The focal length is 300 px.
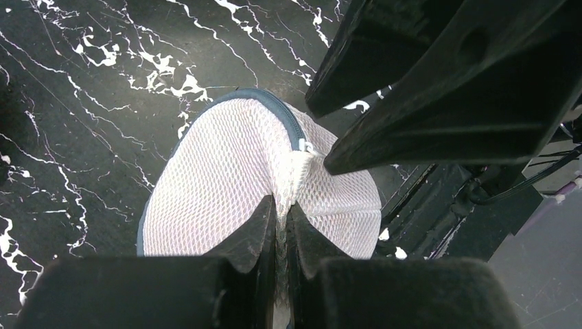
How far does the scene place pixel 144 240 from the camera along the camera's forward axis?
205mm

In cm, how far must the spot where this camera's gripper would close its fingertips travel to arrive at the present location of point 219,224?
4.0

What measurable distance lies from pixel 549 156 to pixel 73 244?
0.518 meters

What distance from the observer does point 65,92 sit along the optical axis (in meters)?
0.286

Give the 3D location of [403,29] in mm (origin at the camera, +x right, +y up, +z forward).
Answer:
(49, 57, 122)

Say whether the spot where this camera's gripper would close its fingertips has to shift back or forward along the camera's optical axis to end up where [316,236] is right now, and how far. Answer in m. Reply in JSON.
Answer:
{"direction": "back", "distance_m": 0.056}

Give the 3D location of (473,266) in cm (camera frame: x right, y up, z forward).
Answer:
(2.1, -1.1, 3.3)

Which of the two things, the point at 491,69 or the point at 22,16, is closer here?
the point at 491,69

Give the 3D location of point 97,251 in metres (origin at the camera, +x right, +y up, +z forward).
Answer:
(-0.178, -0.080, 0.277)

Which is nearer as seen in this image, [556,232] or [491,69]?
[491,69]

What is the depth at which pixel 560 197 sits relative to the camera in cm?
36.3

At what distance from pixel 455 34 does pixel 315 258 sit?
2.69 inches

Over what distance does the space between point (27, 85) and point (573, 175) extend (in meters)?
0.623

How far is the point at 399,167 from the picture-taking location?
0.335 metres

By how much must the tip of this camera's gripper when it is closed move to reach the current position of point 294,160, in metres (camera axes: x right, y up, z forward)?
(0.006, 0.022, -0.021)

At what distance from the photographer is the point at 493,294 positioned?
31mm

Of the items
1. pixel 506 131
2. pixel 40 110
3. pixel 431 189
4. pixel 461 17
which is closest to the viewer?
pixel 461 17

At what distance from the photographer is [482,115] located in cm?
9.9

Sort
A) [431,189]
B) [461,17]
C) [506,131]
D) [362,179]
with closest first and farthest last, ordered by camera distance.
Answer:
[461,17] < [506,131] < [362,179] < [431,189]

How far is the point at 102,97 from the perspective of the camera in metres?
0.291

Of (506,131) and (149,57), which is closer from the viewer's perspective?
(506,131)

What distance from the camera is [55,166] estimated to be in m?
0.278

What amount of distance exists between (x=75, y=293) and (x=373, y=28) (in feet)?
0.413

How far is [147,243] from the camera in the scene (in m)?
0.202

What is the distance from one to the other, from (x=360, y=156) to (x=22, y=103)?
327 millimetres

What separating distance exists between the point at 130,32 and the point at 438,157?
0.316m

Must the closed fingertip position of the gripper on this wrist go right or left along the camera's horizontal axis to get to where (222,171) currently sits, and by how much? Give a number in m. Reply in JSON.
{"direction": "left", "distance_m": 0.035}
